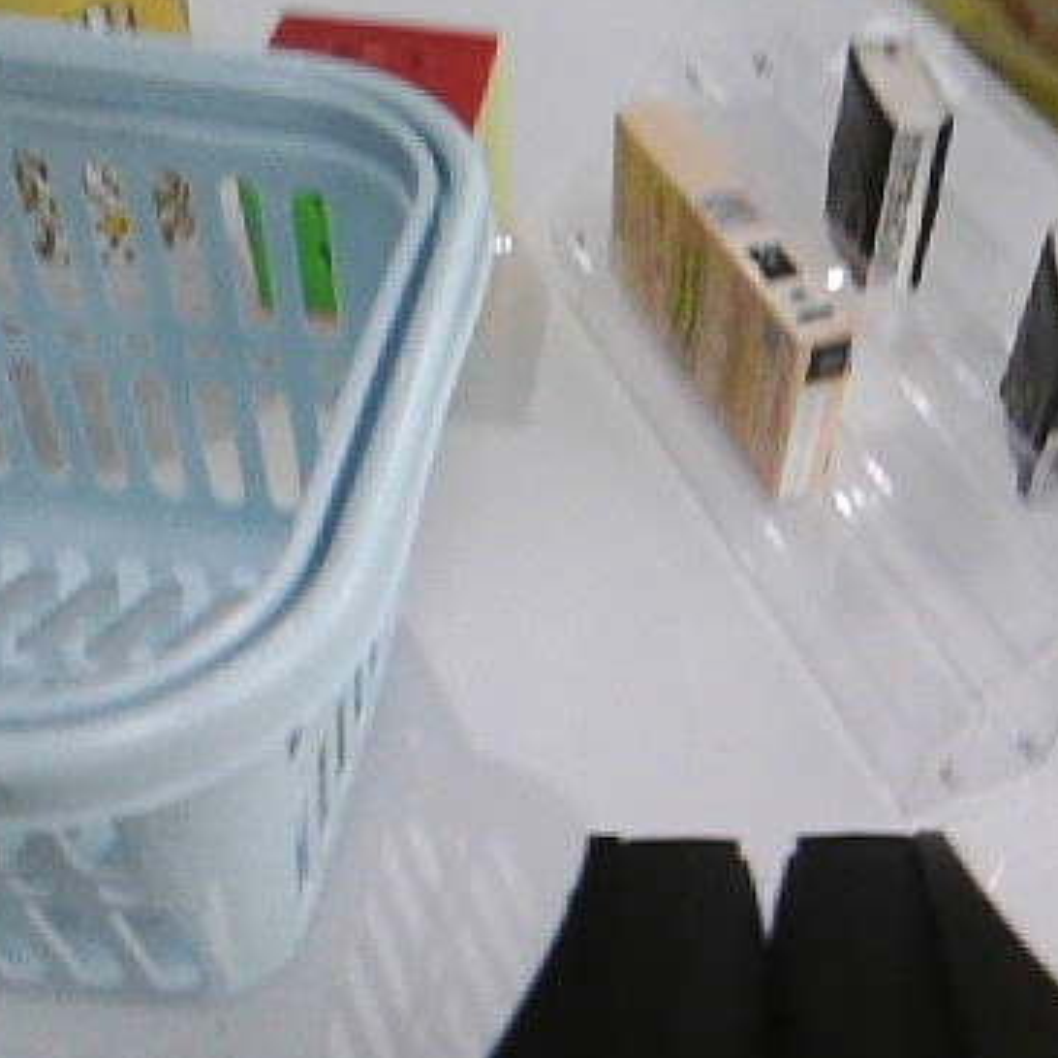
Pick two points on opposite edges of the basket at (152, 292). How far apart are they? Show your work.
Actual span: about 24.5 cm
Opposite edges: (155, 42), (155, 992)
Span in the image = 992 - 42 = 950 px
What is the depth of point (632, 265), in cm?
58.9
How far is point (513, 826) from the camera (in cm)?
44.5
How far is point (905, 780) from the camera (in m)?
0.47
